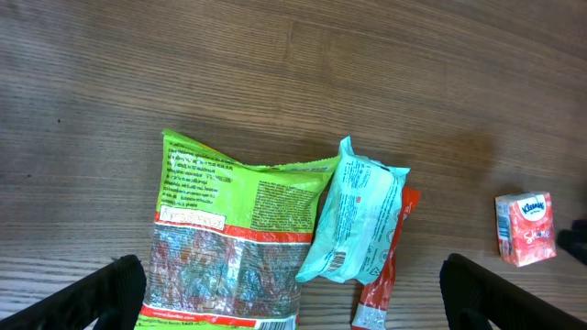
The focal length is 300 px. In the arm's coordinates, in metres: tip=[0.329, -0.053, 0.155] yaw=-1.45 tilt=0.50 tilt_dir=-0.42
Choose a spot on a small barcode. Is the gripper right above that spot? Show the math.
Small barcode: at (337, 261)
Where the gripper would land: (245, 203)
Gap right in the picture: about 0.074 m
Gap up in the picture: about -0.050 m
Picture right, in the arm's axes = (cos(yaw), sin(yaw)) = (cos(-1.45), sin(-1.45)) = (0.121, -0.993)
Picture up, in the arm's axes = (-sin(yaw), cos(yaw)) = (0.993, 0.121)
Move = gap right * picture right + gap up * picture up = 0.074 * (0.121, -0.993) + (-0.050) * (0.993, 0.121) = (-0.041, -0.080) m
Target = tip + move = (0.329, -0.053) + (-0.041, -0.080) = (0.288, -0.133) m
Distance to move = sqrt((-0.041)^2 + (-0.080)^2) = 0.090 m
Lined up (within 0.02 m)? 0.090 >= 0.02, so no
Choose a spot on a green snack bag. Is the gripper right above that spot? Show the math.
Green snack bag: at (235, 214)
Where the gripper would land: (245, 203)
Gap right in the picture: about -0.007 m
Gap up in the picture: about -0.009 m
Picture right, in the arm's axes = (cos(yaw), sin(yaw)) = (cos(-1.45), sin(-1.45)) = (0.121, -0.993)
Picture up, in the arm's axes = (-sin(yaw), cos(yaw)) = (0.993, 0.121)
Move = gap right * picture right + gap up * picture up = -0.007 * (0.121, -0.993) + (-0.009) * (0.993, 0.121) = (-0.010, 0.006) m
Target = tip + move = (0.329, -0.053) + (-0.010, 0.006) = (0.319, -0.047) m
Distance to move = sqrt((-0.010)^2 + 0.006^2) = 0.012 m
Lined up (within 0.02 m)? 0.012 < 0.02, so yes
